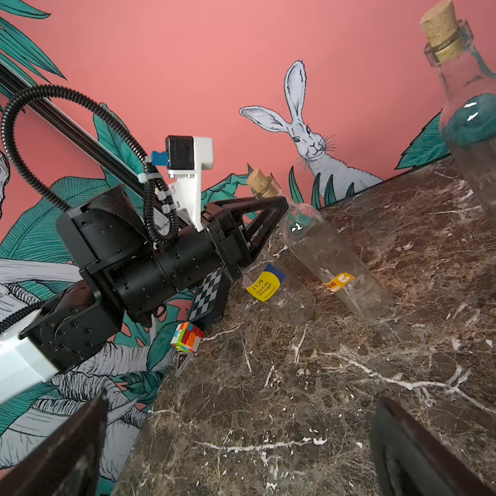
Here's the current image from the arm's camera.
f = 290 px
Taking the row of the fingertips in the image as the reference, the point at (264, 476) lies below it.
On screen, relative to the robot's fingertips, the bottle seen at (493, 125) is higher.
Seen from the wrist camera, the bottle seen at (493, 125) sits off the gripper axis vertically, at 2.6 in up.
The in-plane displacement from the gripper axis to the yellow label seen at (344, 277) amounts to 5.7 in right and 4.8 in down.
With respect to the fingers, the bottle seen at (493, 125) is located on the right.
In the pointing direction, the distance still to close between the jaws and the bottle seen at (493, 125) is 7.7 in.
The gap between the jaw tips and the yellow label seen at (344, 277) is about 13.1 in.
